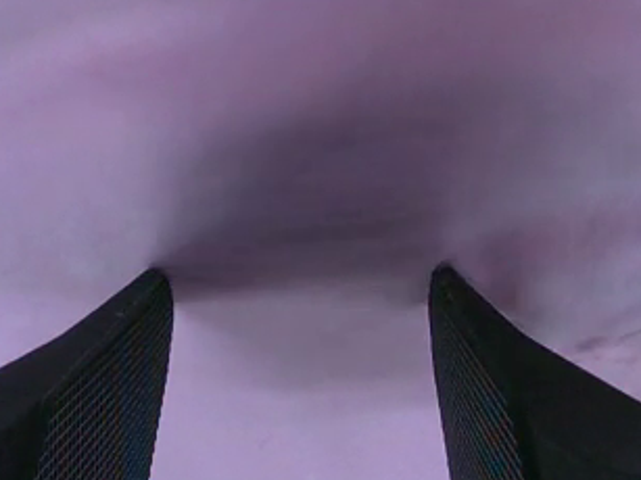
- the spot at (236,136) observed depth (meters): 0.142
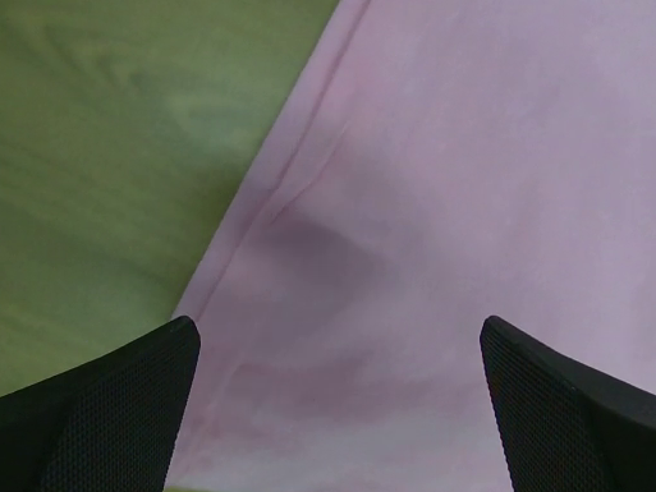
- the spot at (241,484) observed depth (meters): 0.194
